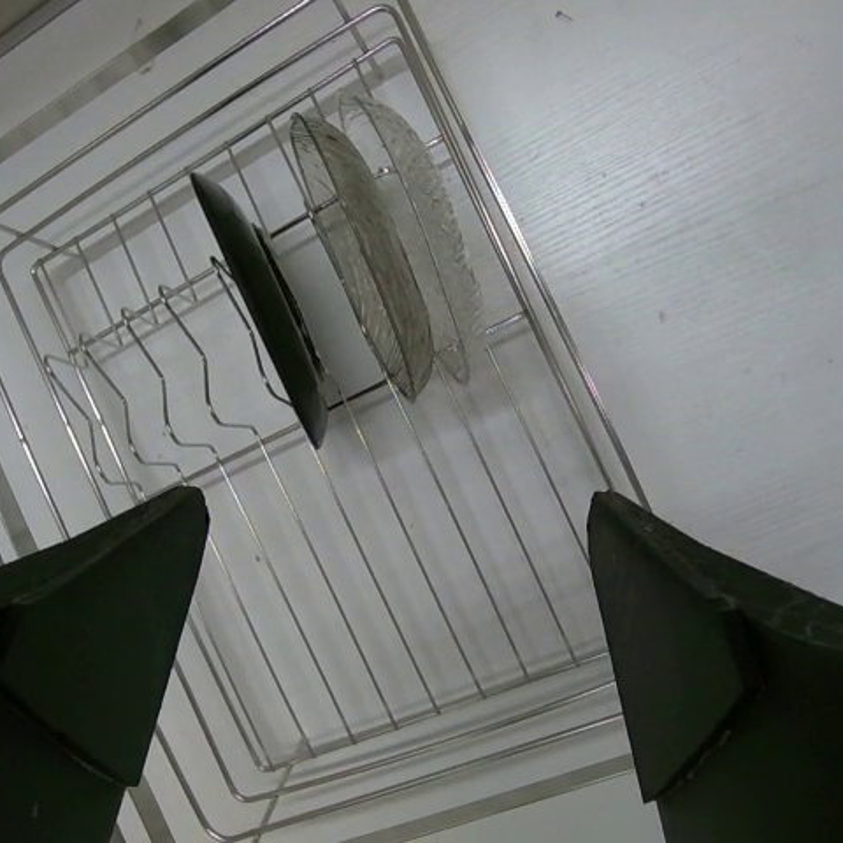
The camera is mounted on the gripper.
To push the black plate at <273, 306> off the farther of the photo's left and right edges, which side of it do I poke, left or right? -> left
Turned upside down by a half turn, would the image show the black plate at <273, 306> in its left half? -> no
